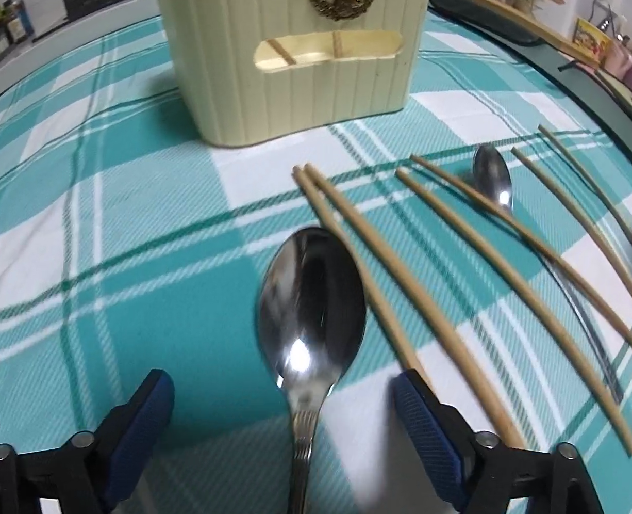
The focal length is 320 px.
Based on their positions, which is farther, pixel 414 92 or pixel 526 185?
pixel 414 92

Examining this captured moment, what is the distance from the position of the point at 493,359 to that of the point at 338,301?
7.5cm

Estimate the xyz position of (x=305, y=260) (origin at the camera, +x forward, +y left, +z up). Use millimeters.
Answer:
(118, 4, -1)

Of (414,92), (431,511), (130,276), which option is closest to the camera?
(431,511)

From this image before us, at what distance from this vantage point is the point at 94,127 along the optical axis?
20.2 cm

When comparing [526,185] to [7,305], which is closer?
[7,305]

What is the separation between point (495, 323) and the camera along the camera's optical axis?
5.06 inches

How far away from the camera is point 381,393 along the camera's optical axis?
0.367 ft

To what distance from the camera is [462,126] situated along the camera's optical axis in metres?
0.22

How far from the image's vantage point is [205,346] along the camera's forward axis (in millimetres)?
117

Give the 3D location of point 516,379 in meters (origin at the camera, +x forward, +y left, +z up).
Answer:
(0.114, -0.092, -0.051)

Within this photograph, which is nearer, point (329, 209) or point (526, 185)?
point (329, 209)

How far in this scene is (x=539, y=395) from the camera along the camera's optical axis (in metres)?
0.11

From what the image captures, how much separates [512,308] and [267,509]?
0.14 meters

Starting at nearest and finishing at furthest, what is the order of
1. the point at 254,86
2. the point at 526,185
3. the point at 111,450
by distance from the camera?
the point at 111,450 → the point at 254,86 → the point at 526,185

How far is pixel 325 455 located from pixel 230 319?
0.07m

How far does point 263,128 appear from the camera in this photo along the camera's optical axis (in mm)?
178

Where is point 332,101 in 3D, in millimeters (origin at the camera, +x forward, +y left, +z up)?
(185, -12, 98)

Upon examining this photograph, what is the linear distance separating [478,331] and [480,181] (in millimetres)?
86

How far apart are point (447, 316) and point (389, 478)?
7.1 cm

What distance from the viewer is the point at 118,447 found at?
0.190 feet

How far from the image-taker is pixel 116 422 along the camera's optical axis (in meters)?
0.07

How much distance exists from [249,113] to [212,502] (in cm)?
18.7
